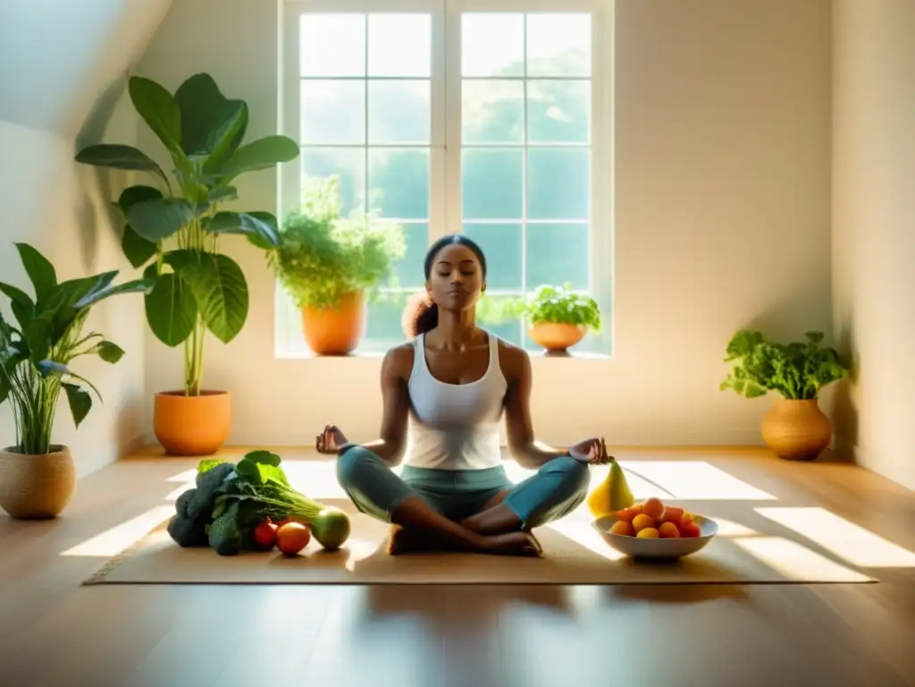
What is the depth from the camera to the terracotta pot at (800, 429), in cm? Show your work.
Opposite edges: (760, 428), (832, 428)
Real span parallel to the image plane ~ 32.9 cm
Apparent span = 832 - 760 = 72 px
Focal length ~ 1130 px
Distance from the camera = focal length * real span / apparent span = 1130 * 32.9 / 72 = 516.3 cm
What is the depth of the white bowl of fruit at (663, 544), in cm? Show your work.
Opposite edges: (594, 529), (718, 529)
Real span parallel to the image plane ~ 34.4 cm
Apparent span = 718 - 594 = 124 px
Distance from the camera = focal length * real span / apparent span = 1130 * 34.4 / 124 = 313.5 cm
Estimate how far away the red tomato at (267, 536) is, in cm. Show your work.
Opposite edges: (266, 519), (266, 549)
Real span parallel to the image plane ~ 9.0 cm
Apparent span = 549 - 519 = 30 px
Distance from the camera = focal length * real span / apparent span = 1130 * 9.0 / 30 = 339.0 cm
